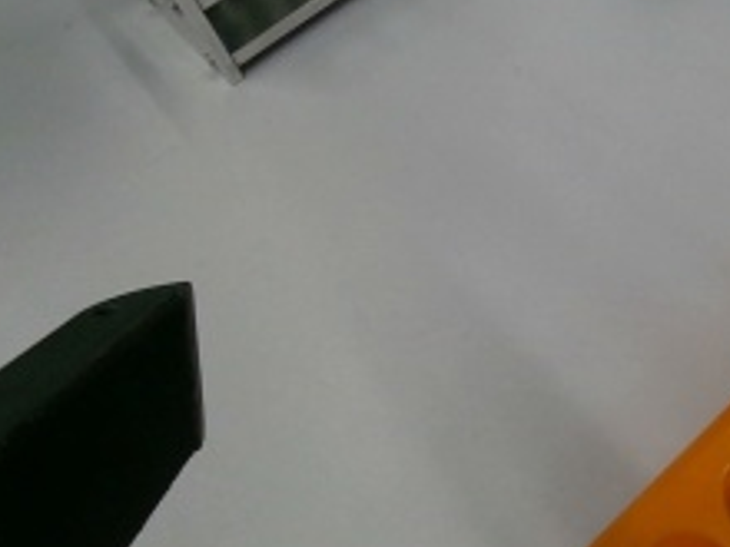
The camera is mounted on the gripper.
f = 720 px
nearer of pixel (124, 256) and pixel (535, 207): pixel (535, 207)
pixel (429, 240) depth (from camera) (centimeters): 24.5
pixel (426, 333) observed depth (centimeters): 22.7
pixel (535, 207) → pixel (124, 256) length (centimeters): 15.7
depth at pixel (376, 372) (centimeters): 22.5
